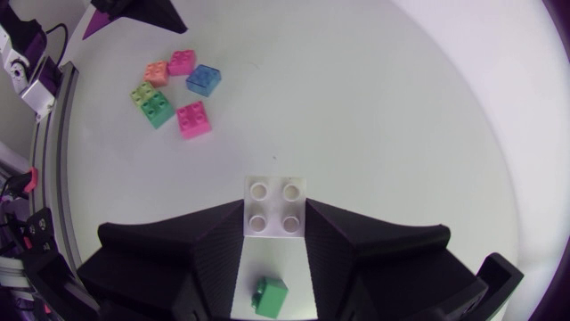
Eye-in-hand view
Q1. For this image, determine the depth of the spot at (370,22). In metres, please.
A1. 0.359 meters

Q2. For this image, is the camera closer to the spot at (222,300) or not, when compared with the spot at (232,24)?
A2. Yes

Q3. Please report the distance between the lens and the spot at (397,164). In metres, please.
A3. 0.228 meters

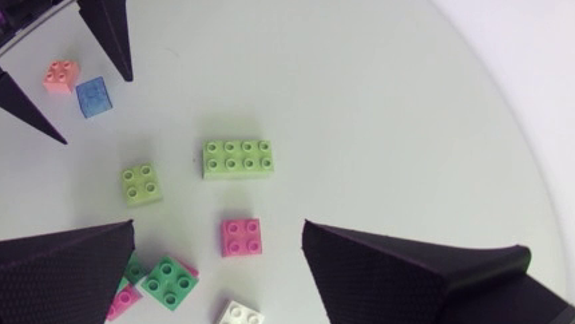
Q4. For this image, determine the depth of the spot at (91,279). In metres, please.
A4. 0.070 meters

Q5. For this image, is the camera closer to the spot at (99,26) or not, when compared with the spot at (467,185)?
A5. Yes

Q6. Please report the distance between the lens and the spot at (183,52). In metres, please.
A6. 0.317 meters

